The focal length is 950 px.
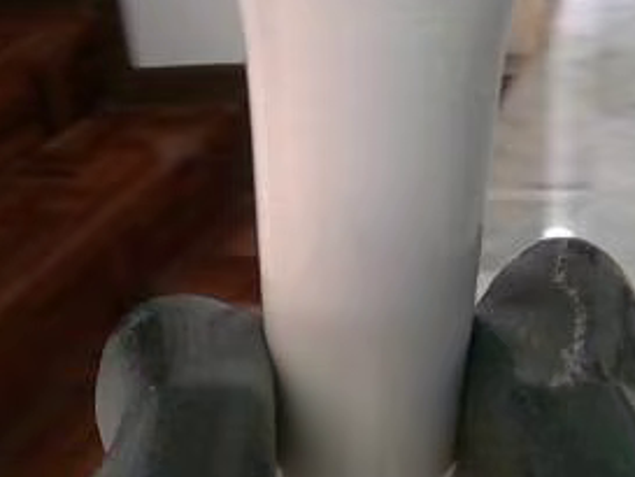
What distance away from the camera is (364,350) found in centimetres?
8.3

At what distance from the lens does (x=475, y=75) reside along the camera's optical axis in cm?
8.1

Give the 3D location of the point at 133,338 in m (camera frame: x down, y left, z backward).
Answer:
(0.011, 0.021, -0.105)

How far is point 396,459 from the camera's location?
3.53 inches

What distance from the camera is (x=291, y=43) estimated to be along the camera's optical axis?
72 mm

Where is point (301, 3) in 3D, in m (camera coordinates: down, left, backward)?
(-0.017, 0.001, -0.070)

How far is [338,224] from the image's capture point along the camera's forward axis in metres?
0.080

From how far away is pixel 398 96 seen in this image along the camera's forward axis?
0.075 m

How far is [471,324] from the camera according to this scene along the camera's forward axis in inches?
3.57

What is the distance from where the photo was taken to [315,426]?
0.088m

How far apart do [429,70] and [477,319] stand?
0.095ft

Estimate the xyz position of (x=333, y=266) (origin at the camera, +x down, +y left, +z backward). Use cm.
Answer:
(0.2, -0.1, -8.1)

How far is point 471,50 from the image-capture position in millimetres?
78
